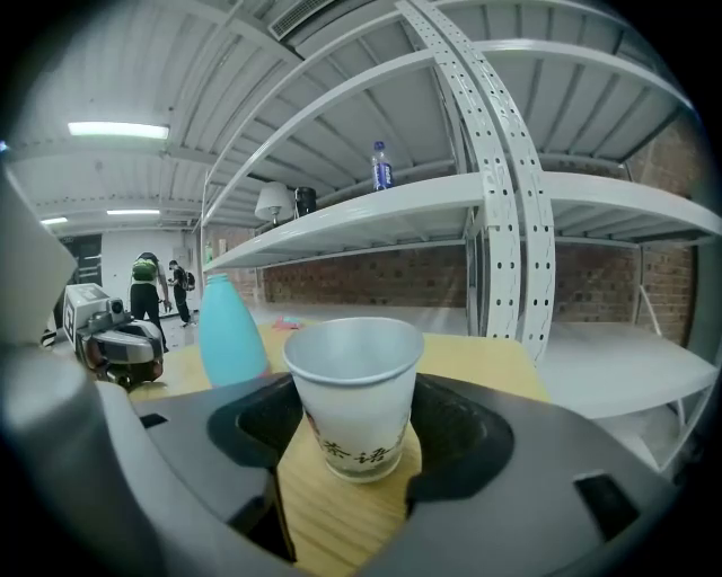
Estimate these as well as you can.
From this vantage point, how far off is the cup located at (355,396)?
5.7cm

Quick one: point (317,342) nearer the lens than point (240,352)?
Yes

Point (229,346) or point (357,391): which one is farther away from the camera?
Point (229,346)

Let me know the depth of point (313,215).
41.4cm

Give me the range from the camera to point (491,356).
19.9cm

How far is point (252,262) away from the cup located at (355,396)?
122.8cm

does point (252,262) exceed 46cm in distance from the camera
Yes

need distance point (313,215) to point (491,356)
47.2cm

